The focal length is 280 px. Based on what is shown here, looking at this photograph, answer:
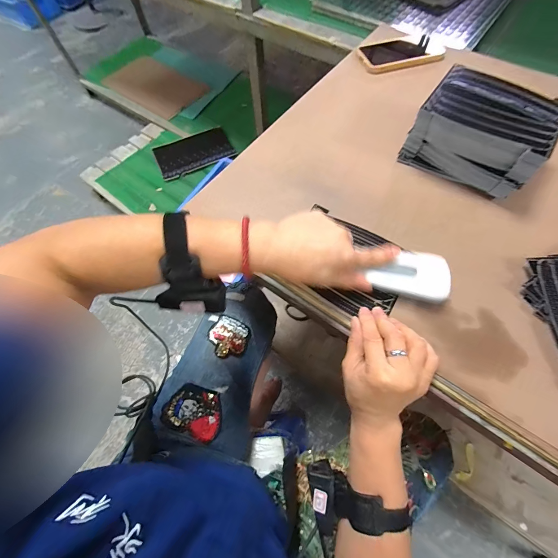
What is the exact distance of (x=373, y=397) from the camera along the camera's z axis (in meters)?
0.279

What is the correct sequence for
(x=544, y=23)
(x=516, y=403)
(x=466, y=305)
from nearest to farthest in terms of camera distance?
(x=516, y=403), (x=466, y=305), (x=544, y=23)

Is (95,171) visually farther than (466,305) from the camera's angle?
Yes

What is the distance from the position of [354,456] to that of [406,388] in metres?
0.105

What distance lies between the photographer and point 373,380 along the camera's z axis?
272 mm

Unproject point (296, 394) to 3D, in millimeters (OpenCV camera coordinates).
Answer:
(64, 413, 996)

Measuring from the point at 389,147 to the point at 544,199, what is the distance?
227 mm

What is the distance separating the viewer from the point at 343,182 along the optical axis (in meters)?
0.418

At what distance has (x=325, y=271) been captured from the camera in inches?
11.14

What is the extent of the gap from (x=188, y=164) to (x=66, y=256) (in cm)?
125.9

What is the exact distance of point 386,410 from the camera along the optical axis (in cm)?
28.8

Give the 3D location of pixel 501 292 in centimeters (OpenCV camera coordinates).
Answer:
(27.3, 1.7, 33.6)

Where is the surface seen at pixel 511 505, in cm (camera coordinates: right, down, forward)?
(52.8, 51.3, 62.0)

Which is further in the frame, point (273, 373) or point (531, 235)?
point (273, 373)

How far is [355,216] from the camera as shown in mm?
390

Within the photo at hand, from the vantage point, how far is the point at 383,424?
0.292m

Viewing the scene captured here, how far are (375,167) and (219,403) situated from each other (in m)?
0.467

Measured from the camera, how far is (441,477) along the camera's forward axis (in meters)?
0.459

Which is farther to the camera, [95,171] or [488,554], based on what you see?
[95,171]

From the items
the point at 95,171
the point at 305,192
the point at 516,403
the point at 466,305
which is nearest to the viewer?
the point at 516,403

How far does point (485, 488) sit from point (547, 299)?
59.0cm

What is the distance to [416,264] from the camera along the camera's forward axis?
1.057 ft

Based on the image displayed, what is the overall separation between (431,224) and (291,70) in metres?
0.721
